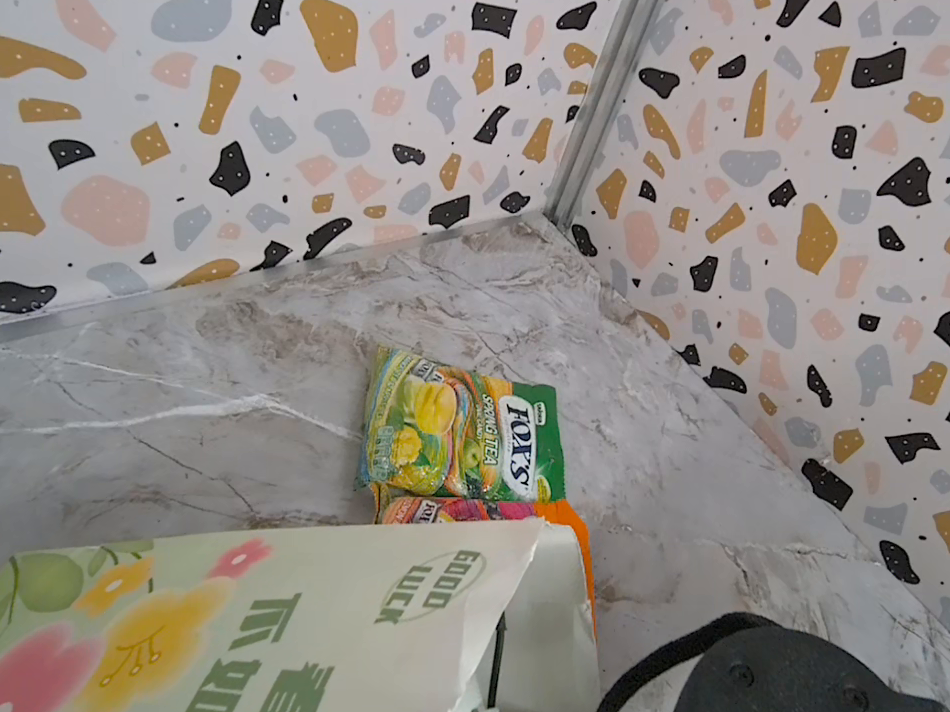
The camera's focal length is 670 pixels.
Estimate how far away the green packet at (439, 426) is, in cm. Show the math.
Actual span ≈ 16.1 cm
Edges: (365, 414), (560, 447)
Span in the image = √((560 - 365)² + (447 - 414)²) = 198 px
Distance = focal length × actual span / span in the image = 670 × 16.1 / 198 = 54.5 cm
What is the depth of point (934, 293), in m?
0.601
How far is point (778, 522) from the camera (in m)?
0.619
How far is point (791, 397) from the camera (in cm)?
71.7
